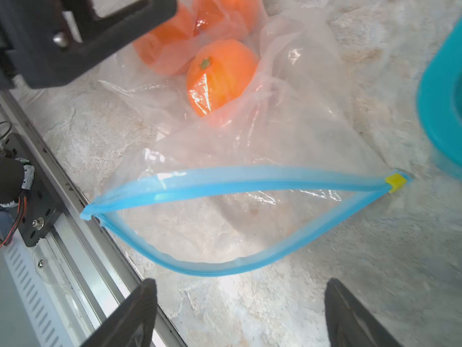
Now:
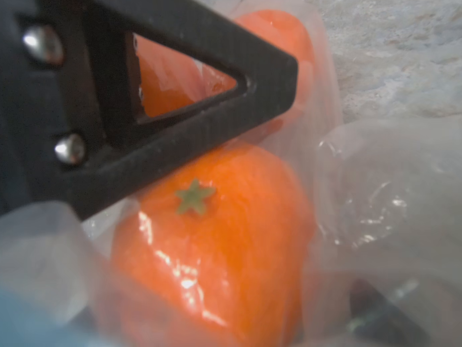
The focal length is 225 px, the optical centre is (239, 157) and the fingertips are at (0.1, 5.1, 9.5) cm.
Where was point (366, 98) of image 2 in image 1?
[312, 5]
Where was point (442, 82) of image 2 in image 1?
out of view
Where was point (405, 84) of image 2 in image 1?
out of view
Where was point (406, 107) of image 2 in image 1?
[333, 8]
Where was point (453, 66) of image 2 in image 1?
out of view
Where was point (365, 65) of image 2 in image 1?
out of view
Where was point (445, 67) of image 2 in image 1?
out of view
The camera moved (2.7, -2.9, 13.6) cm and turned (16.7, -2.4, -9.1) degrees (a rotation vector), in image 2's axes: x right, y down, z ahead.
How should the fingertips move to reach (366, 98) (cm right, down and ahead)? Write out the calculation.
Same point in image 1: (312, 5)
Lens distortion: small
Without the rotation = (312, 5) rotated by (-16.7, 2.4, 9.1) degrees = (328, 97)
Disparity in x = 328 − 366 = -38 px
Pixels from centre = 328 − 239 = 89 px
Depth = (focal length × move right − pixels from centre × move ahead) / disparity = (225 × 2.7 − 89 × 13.6) / (-38) = (607.5 − 1210.4) / (-38) = -602.9 / (-38) = 15.9 cm
Right of the camera ≈ 9.0 cm
Down from the camera ≈ -3.9 cm
Offset = (right, down, depth) − fingertips = (9.0, -3.9, 15.9) − (0.1, 5.1, 9.5) = (8.9, -9.0, 6.4) cm
Between the fingers? no
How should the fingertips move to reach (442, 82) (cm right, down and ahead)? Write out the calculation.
Same point in image 1: out of view, so can't triangulate
Estimated depth ≈ 14.8 cm
Right of the camera ≈ 13.3 cm
Down from the camera ≈ -4.7 cm
Offset = (right, down, depth) − fingertips = (13.3, -4.7, 14.8) − (0.1, 5.1, 9.5) = (13.2, -9.8, 5.3) cm
Between the fingers? no
